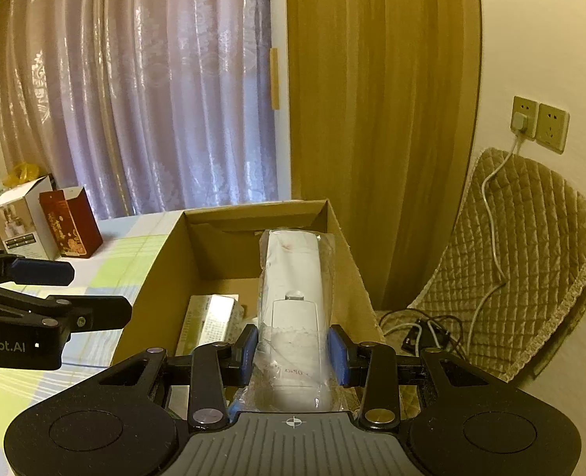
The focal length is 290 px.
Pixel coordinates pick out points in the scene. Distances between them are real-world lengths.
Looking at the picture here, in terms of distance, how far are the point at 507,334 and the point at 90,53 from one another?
193.5cm

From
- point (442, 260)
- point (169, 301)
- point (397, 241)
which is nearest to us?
point (169, 301)

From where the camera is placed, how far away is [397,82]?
58.3 cm

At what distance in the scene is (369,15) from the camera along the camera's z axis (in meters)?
0.495

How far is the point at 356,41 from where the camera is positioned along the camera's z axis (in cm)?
52.9

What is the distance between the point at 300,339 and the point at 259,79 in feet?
4.601

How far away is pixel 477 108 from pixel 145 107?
142.9 cm

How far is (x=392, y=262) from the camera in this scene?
859 millimetres

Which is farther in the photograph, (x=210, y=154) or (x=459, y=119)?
(x=210, y=154)

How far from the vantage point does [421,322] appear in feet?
2.402

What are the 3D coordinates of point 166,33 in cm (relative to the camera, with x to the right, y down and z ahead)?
(-62.3, -103.1, 110.0)

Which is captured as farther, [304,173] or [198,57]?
[198,57]

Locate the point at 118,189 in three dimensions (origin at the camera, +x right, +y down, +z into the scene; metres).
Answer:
(-0.973, -0.288, 1.426)

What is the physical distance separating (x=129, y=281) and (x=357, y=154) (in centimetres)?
56.5

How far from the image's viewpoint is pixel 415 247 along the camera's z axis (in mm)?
838

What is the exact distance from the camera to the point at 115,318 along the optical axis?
13.0cm

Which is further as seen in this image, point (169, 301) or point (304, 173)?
point (304, 173)

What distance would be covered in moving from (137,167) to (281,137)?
897 mm

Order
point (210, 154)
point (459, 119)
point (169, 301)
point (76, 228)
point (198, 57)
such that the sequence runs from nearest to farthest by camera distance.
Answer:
point (169, 301), point (76, 228), point (459, 119), point (198, 57), point (210, 154)

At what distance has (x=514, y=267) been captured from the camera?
0.474 m

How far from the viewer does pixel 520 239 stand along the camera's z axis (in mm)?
462

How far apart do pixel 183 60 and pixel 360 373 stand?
1.539 m

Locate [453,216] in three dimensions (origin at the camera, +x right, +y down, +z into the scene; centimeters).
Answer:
(48.3, -7.4, 78.9)
